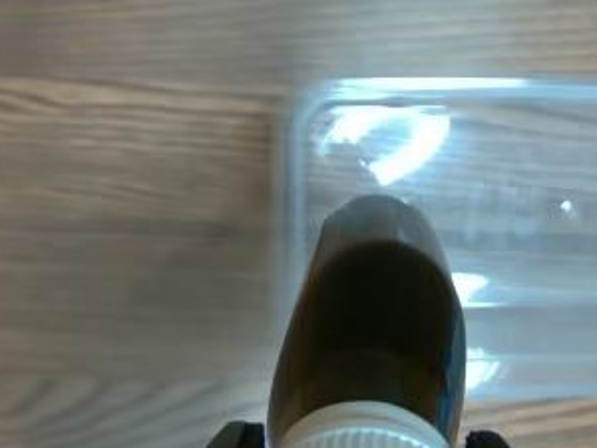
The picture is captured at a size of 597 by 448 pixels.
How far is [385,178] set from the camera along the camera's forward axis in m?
0.35

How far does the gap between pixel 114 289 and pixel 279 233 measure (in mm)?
94

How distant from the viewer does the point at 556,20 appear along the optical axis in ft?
1.10

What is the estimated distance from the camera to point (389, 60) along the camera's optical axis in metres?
0.34

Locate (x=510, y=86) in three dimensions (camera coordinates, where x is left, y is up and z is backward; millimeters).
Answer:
(-115, 74, -341)

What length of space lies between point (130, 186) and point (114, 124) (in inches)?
1.29

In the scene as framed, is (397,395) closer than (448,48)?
Yes

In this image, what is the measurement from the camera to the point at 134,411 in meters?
0.37

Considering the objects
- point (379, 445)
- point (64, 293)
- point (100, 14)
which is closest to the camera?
point (379, 445)

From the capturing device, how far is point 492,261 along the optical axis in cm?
35.7

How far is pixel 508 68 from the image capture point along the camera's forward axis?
34.0 centimetres

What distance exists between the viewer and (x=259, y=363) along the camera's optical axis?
367 millimetres

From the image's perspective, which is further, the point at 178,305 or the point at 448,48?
the point at 178,305

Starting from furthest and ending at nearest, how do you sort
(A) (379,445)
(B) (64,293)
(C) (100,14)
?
(B) (64,293), (C) (100,14), (A) (379,445)

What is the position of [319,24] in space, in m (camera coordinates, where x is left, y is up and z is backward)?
(-0.011, 0.103, -0.336)

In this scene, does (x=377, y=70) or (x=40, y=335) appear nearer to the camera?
(x=377, y=70)

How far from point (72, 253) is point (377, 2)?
0.21m

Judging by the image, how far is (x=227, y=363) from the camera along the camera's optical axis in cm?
36.7

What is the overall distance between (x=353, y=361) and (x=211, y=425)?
290 mm

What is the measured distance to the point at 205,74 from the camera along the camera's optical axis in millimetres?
340

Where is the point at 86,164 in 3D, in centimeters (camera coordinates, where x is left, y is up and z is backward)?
(10.9, 3.1, -34.8)

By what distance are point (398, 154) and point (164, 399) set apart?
0.19 metres

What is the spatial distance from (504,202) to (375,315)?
0.849 feet
